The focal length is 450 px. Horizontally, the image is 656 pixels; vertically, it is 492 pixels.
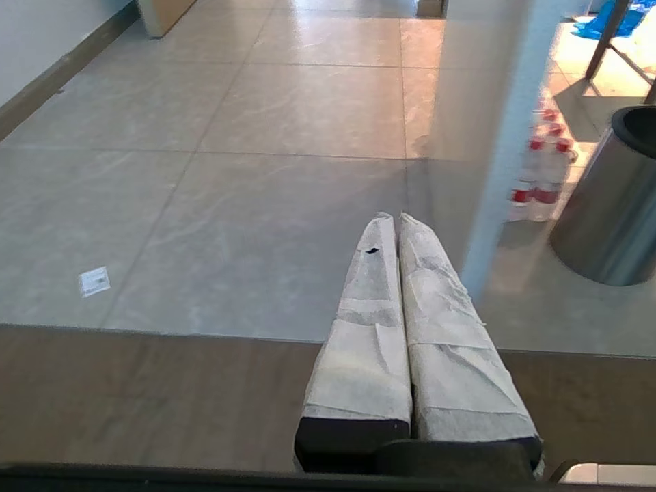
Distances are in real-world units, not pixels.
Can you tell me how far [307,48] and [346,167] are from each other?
0.876m

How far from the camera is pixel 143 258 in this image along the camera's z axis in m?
1.064

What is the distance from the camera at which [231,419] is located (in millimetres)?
787

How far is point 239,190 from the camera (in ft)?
4.049

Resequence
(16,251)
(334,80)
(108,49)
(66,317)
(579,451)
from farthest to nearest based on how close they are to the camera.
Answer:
(108,49), (334,80), (16,251), (66,317), (579,451)

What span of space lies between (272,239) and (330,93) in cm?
76.0

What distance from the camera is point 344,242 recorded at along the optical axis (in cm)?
108.2

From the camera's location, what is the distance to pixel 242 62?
71.71 inches

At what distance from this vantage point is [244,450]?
75.0cm

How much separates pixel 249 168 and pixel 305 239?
34.4 centimetres

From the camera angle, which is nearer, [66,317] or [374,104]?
[66,317]

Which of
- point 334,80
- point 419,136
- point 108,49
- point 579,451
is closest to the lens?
point 579,451

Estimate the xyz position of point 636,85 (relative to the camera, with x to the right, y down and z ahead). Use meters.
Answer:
(1.170, -0.612, 1.620)

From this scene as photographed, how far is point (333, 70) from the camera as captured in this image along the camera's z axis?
175.4 cm

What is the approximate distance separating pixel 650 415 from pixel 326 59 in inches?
63.86

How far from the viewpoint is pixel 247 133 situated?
4.735 ft

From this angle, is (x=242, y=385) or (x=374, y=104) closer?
(x=242, y=385)

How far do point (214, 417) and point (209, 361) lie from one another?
11.5 cm

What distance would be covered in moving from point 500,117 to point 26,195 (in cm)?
124.8

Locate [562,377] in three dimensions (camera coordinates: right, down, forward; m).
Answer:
(0.445, 0.250, 0.814)

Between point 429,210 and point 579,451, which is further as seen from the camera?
point 429,210

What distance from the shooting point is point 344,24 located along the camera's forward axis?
82.95 inches

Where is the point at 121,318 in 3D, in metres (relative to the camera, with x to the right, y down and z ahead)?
(-0.429, 0.151, 0.948)
